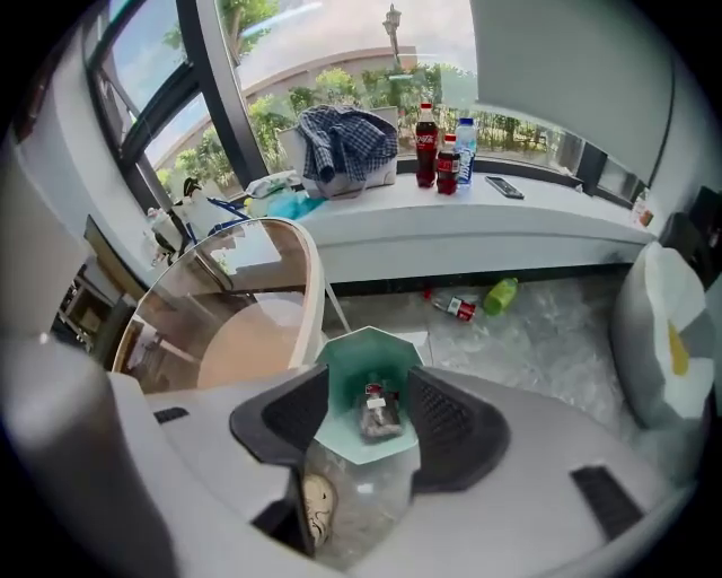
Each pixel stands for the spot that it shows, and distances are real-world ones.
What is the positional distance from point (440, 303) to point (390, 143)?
559 millimetres

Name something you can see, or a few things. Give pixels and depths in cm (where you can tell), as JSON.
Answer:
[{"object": "bin", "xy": [367, 359]}, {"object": "tan slipper", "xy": [318, 508]}, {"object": "red can", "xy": [456, 305], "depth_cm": 57.6}, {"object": "window sill", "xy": [498, 209]}, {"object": "green bottle", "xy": [502, 296], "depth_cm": 51.5}]

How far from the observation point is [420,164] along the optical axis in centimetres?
43.1

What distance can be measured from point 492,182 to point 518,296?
47.6cm

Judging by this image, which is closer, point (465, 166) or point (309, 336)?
point (309, 336)

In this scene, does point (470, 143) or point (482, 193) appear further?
point (482, 193)

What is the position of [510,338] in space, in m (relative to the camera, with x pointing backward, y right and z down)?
(-0.495, 0.528, 0.198)

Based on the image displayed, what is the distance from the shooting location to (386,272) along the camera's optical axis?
22.78 inches

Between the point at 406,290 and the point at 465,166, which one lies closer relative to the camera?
the point at 465,166

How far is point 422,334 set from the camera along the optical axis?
57.5cm

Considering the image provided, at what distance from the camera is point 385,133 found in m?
0.356

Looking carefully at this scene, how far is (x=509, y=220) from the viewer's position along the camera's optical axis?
39.4 cm

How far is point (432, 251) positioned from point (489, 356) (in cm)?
40.8

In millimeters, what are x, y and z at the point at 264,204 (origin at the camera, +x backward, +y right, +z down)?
(-487, -337, -263)

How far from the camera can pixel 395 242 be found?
484 millimetres

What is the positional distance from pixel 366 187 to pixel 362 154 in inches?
5.31

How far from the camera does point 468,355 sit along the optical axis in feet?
1.635

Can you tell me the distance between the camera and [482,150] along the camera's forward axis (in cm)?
52.2
